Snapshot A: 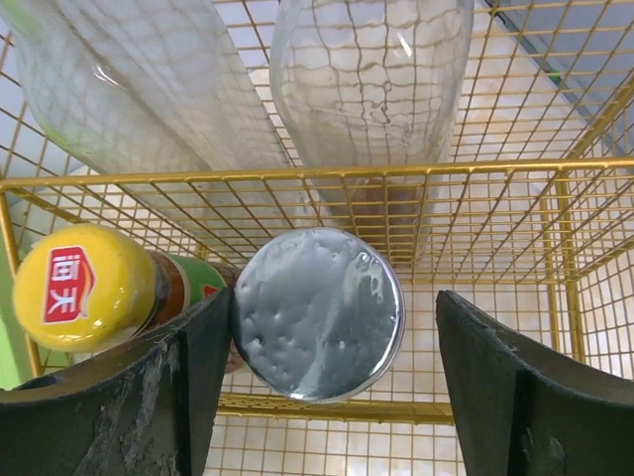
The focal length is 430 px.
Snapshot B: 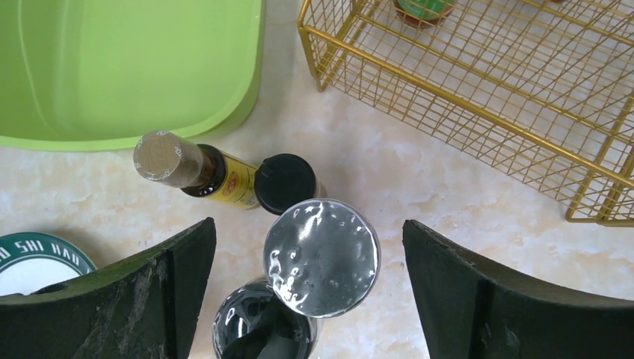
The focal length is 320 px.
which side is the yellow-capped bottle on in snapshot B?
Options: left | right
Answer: left
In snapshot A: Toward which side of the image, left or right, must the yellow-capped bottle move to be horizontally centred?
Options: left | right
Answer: right
